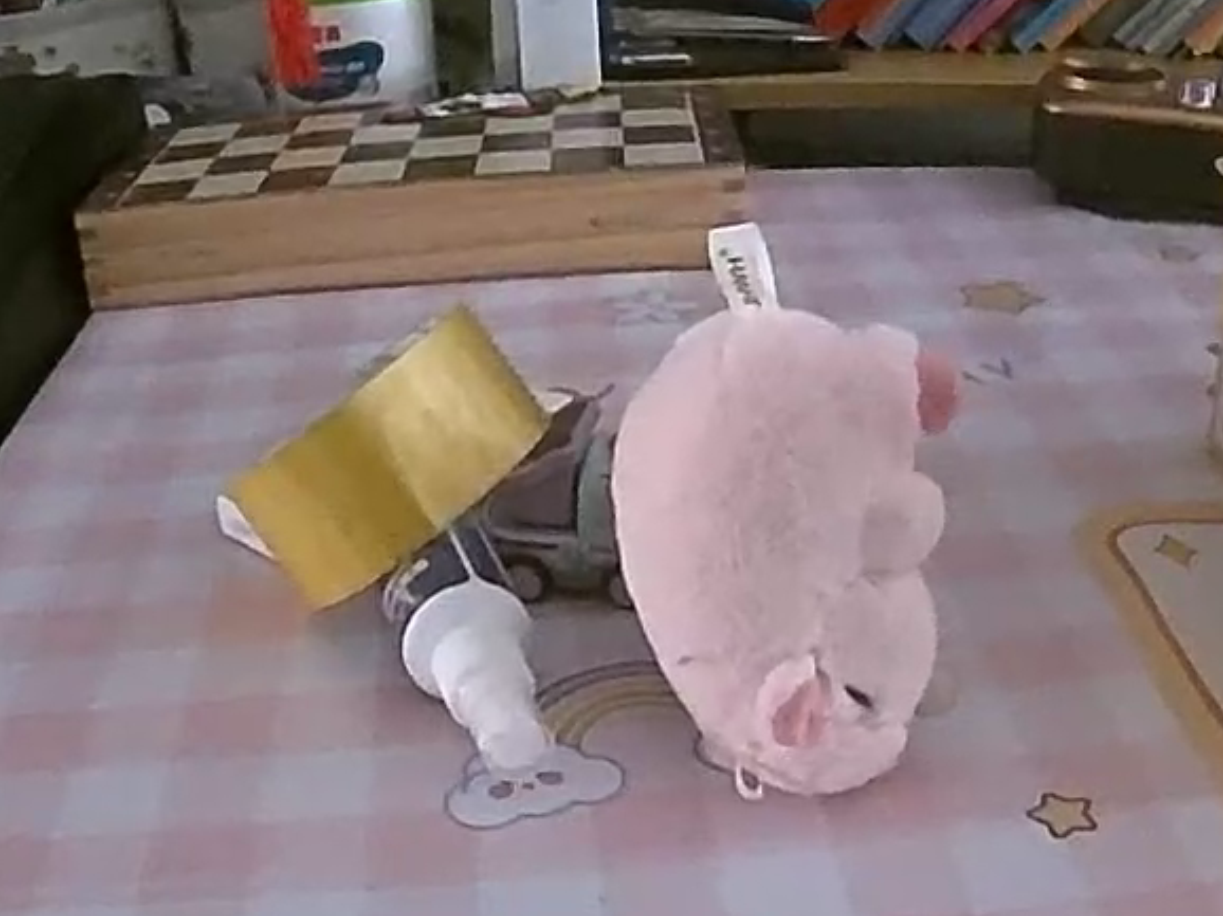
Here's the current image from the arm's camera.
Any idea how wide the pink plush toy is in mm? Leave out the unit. 69
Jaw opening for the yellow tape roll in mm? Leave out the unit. 42
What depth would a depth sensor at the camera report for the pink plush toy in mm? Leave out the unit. 348
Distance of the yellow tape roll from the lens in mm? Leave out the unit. 409
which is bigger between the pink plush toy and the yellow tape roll pink plush toy
